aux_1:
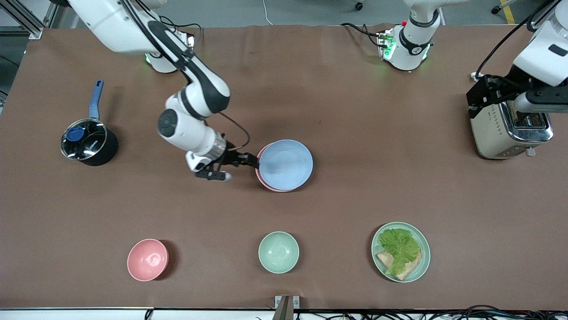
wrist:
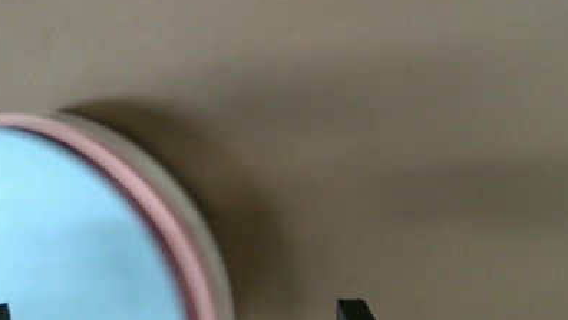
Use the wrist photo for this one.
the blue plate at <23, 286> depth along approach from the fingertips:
12.1 cm
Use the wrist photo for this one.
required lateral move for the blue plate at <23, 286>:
Left
